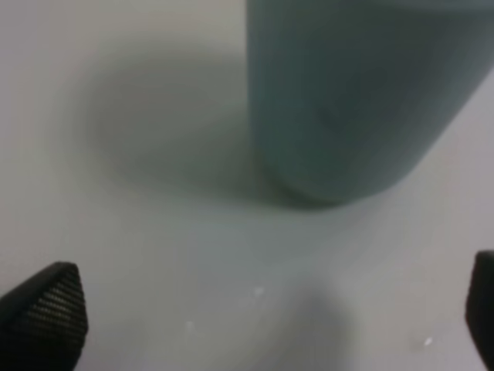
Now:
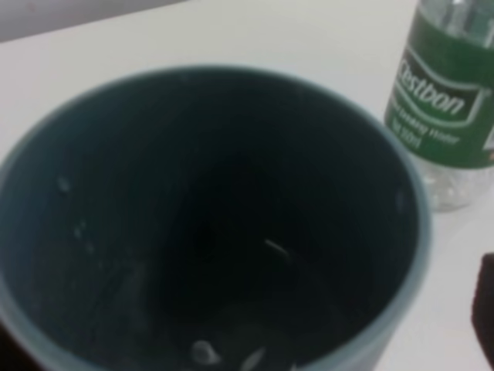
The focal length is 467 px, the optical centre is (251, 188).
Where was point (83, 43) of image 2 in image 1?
out of view
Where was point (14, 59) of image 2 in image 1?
out of view
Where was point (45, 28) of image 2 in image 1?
out of view
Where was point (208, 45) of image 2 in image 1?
out of view
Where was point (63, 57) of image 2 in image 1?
out of view
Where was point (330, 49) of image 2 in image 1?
out of view
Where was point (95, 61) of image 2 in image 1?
out of view
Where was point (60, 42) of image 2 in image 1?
out of view
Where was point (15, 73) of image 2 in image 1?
out of view
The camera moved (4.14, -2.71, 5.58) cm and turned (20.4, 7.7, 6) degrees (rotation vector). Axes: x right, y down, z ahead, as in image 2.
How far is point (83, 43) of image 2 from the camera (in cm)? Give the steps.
In image 1: out of view, so can't triangulate
Estimated depth ~ 31.2 cm
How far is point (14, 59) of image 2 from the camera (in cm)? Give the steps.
In image 1: out of view, so can't triangulate
Estimated depth ~ 29.2 cm
